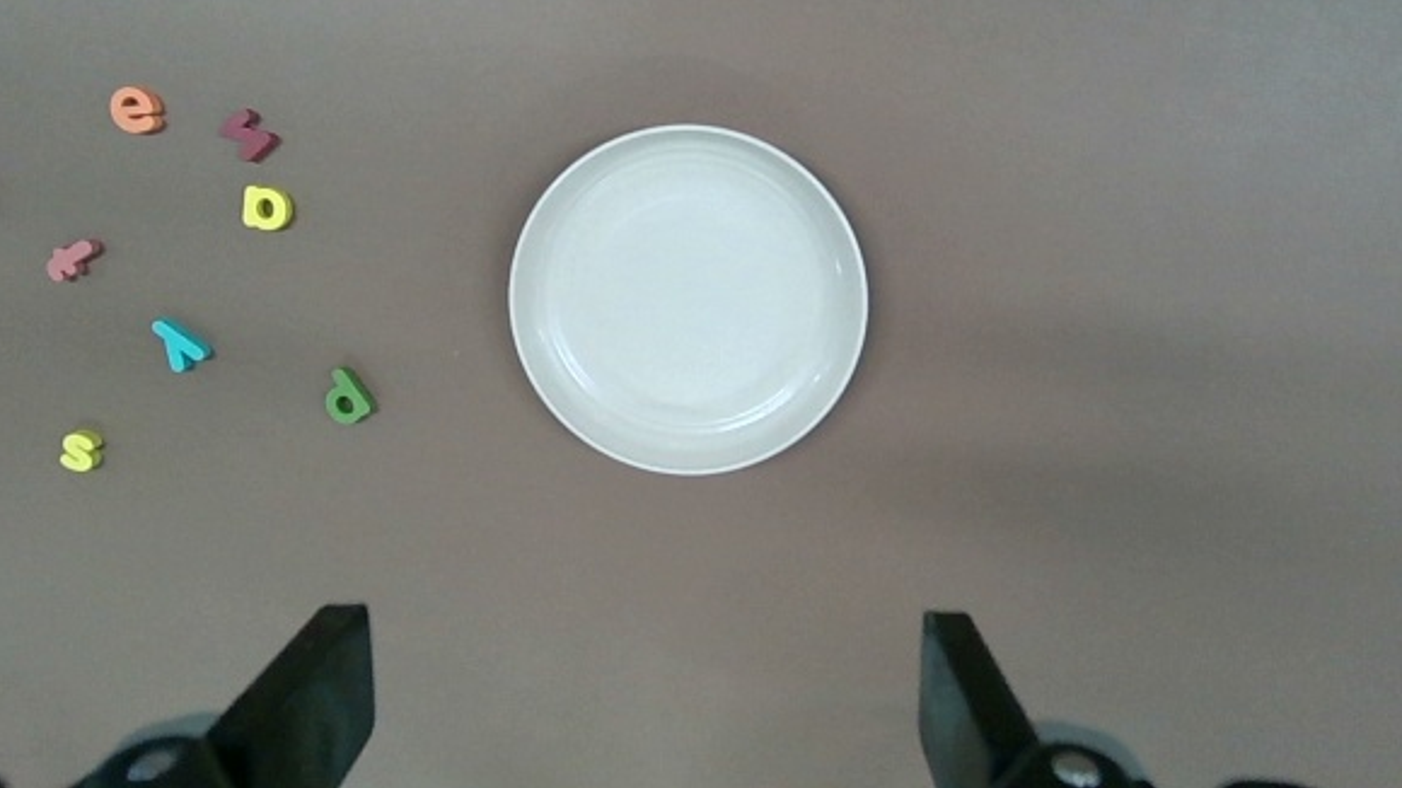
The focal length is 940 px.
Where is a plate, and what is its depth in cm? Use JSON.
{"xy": [687, 293], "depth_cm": 53.7}
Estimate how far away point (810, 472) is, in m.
0.56
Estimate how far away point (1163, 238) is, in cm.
52.0
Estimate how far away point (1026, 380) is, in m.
0.54
